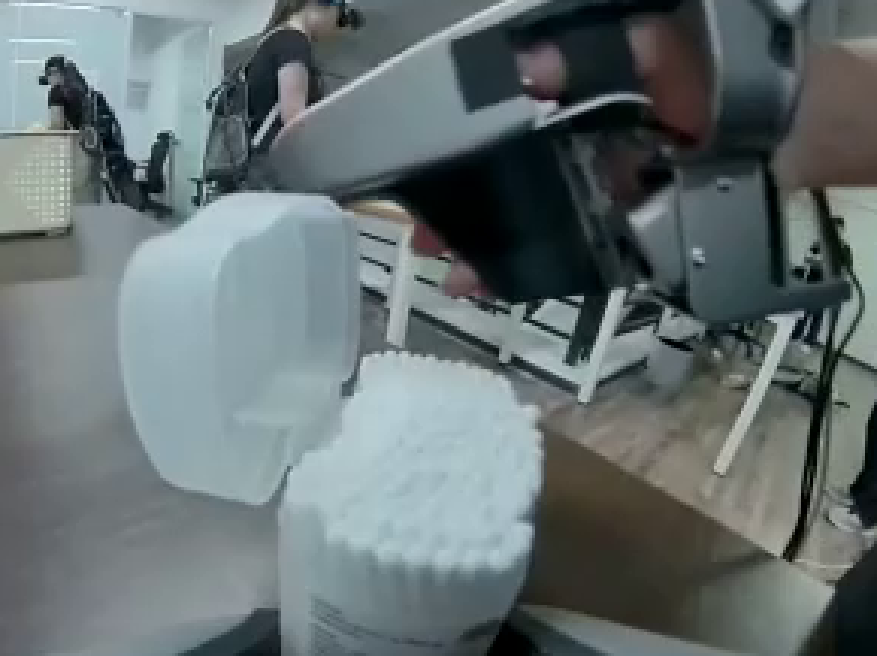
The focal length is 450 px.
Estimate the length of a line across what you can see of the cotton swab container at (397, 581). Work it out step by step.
True size ≈ 4.4 cm
Edge pixels: (278, 530), (520, 586)
Apparent size = sqrt((520 - 278)^2 + (586 - 530)^2) = 248 px
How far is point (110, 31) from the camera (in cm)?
327.1
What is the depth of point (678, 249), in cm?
11.6
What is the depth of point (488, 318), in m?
2.88
